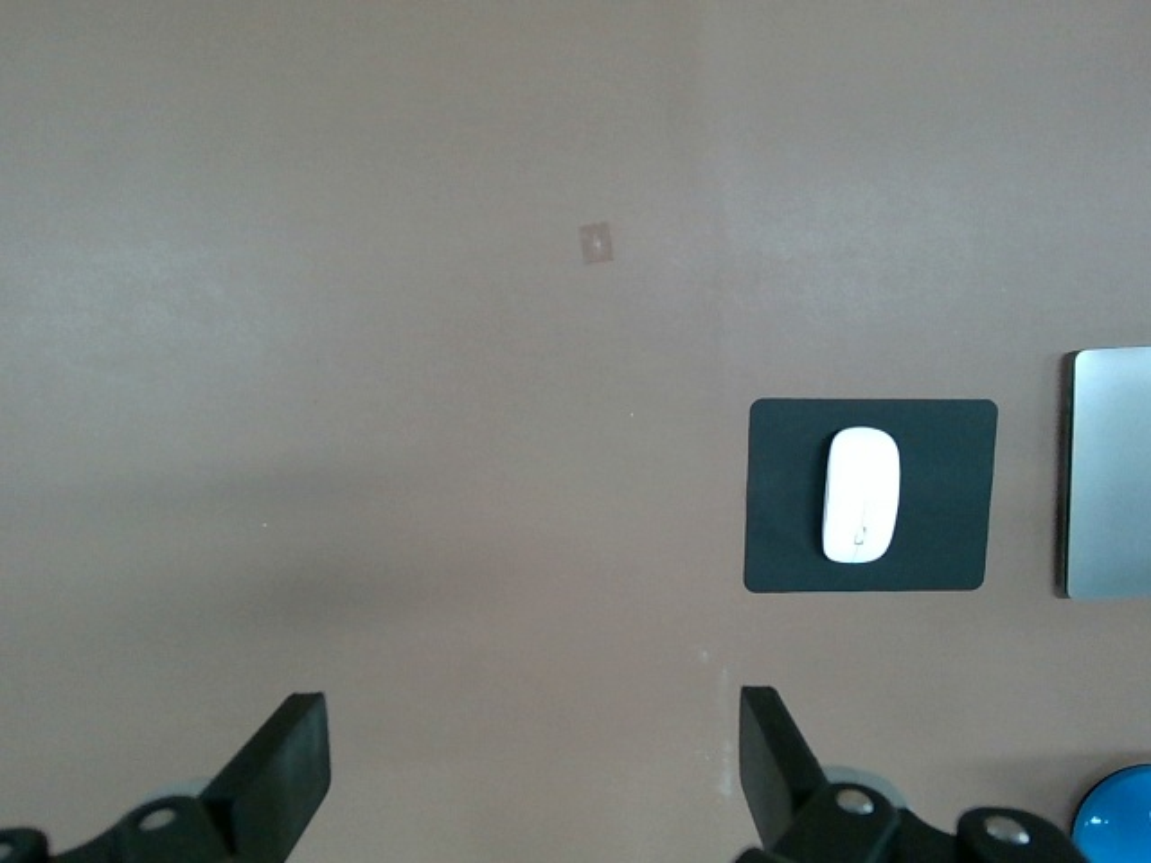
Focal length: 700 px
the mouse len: 11.5 centimetres
